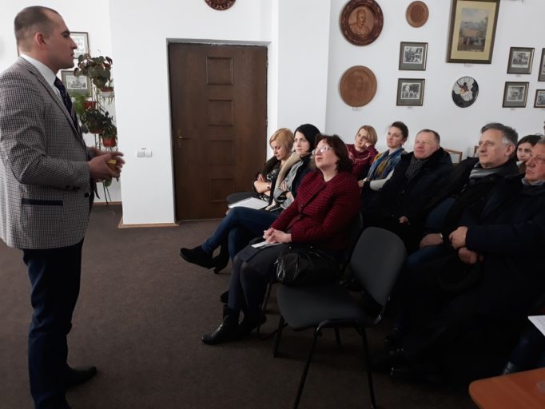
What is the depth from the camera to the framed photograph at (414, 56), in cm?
537.1
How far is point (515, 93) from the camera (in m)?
5.735
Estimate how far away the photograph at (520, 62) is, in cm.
565.2
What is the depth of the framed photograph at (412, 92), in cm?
547.1
